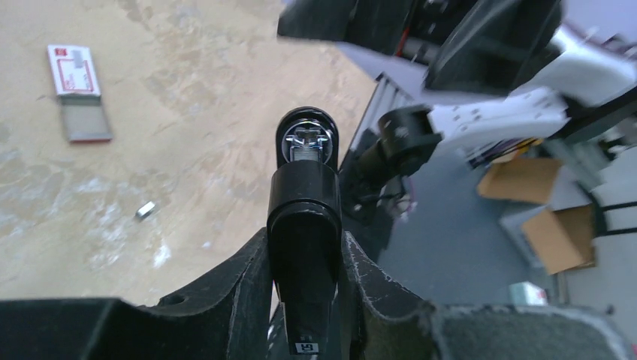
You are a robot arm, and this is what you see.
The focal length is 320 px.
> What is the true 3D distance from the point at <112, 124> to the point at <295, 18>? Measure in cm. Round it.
30 cm
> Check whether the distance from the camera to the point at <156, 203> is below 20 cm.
nope
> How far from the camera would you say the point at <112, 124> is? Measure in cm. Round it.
37 cm
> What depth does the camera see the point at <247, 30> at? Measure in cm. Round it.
57 cm
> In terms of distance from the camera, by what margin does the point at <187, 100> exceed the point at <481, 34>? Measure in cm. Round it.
29 cm
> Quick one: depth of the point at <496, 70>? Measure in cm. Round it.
18 cm
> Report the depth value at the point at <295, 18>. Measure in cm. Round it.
18 cm
